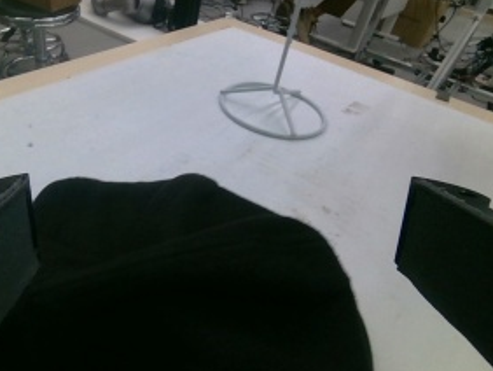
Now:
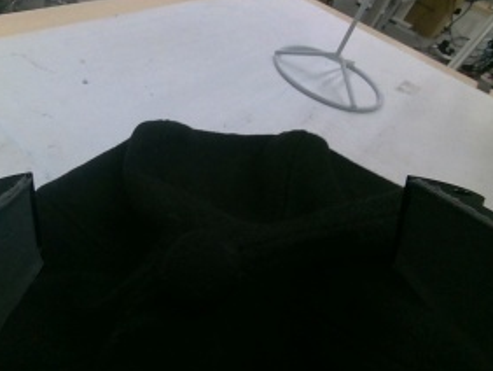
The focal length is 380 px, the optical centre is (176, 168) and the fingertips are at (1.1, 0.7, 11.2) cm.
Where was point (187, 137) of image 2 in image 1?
[92, 190]
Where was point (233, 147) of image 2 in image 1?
[132, 195]
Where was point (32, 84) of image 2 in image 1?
out of view
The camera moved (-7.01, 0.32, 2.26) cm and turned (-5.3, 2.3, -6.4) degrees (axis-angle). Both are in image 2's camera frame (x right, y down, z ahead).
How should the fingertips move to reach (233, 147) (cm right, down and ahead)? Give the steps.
In image 1: (132, 195)
Lens distortion: small
With the camera's turn undone = (132, 195) rotated by (5.3, -2.3, 6.4) degrees = (116, 154)
Disparity in x = 116 - 233 = -117 px
Pixels from centre = 116 - 176 = -60 px
Depth = (focal length × move right - pixels from centre × move ahead) / disparity = (380 × (-7.01) - (-60) × 2.26) / (-117) = (-2663.8 - (-135.6)) / (-117) = -2528.2 / (-117) = 21.6 cm
Right of the camera = (x - centre x) × depth / focal length = (233 - 176) × 21.6 / 380 = 3.2 cm
Down from the camera = (y - centre y) × depth / focal length = (147 - 168) × 21.6 / 380 = -1.2 cm
From the fingertips = (right, down, depth) - fingertips = (3.2, -1.2, 21.6) - (1.1, 0.7, 11.2) = (2.1, -1.9, 10.4) cm
If I closed now, would that point be between the fingertips? no
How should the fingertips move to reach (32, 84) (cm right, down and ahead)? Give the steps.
In image 1: out of view, so can't triangulate
Depth ≈ 30.9 cm
Right of the camera = (x - centre x) × depth / focal length = (32 - 176) × 30.9 / 380 = -11.7 cm
Down from the camera = (y - centre y) × depth / focal length = (84 - 168) × 30.9 / 380 = -6.8 cm
From the fingertips = (right, down, depth) - fingertips = (-11.7, -6.8, 30.9) - (1.1, 0.7, 11.2) = (-12.8, -7.5, 19.7) cm
If I closed now, would that point be between the fingertips? no
